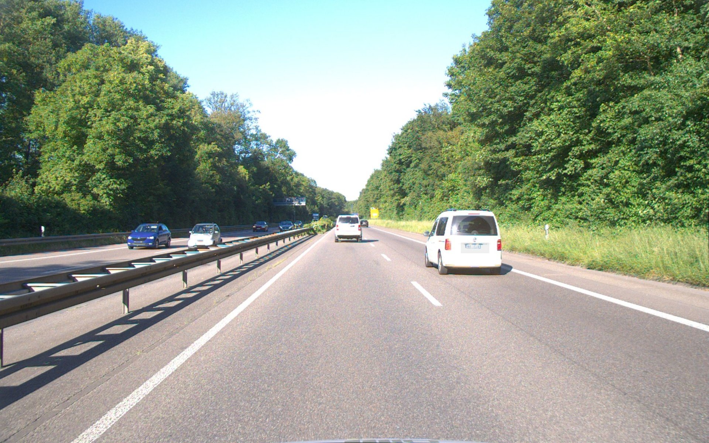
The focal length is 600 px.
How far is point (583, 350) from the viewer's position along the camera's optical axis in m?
7.22

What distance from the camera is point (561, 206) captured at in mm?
31841

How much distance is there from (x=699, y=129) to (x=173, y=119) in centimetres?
4327

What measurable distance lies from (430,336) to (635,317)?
157 inches

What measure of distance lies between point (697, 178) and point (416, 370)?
17.5 meters

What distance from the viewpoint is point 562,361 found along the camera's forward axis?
6.63m

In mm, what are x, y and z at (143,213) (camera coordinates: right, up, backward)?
(-19761, 368, -54333)

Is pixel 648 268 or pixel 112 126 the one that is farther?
pixel 112 126

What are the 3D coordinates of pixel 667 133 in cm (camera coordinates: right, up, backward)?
(1048, 276, -2037)

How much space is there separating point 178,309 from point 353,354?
4940mm

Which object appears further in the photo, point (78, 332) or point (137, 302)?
point (137, 302)

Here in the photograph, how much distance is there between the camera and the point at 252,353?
691 cm

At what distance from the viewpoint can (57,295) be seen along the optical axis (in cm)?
735

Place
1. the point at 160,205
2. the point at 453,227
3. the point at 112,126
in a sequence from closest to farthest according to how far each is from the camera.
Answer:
1. the point at 453,227
2. the point at 112,126
3. the point at 160,205

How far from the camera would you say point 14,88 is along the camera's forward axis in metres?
61.9

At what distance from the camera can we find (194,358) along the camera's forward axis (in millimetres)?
6670

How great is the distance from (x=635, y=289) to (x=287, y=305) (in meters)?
8.20

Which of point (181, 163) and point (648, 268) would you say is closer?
point (648, 268)

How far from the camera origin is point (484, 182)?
46195mm

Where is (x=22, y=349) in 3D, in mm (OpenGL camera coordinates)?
(-4529, -1683, -7986)

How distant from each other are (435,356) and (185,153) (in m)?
48.6

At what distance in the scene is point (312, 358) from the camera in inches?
265

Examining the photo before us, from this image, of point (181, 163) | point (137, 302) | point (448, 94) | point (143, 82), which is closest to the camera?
point (137, 302)
